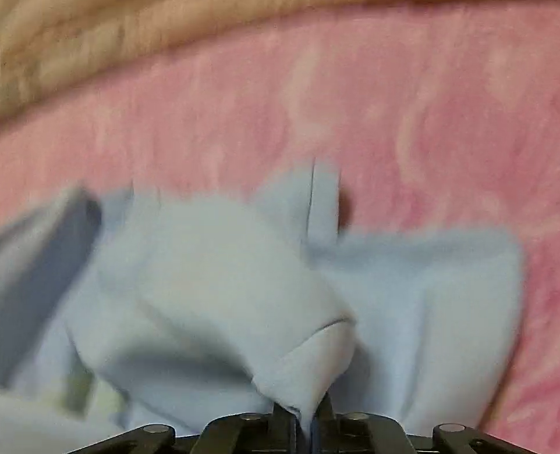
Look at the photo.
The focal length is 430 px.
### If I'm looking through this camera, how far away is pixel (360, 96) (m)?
0.381 metres

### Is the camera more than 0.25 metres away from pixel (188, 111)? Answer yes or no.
Yes

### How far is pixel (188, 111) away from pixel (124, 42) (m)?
0.226 metres

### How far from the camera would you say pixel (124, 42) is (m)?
0.585 metres

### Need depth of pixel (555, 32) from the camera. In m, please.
0.358 metres

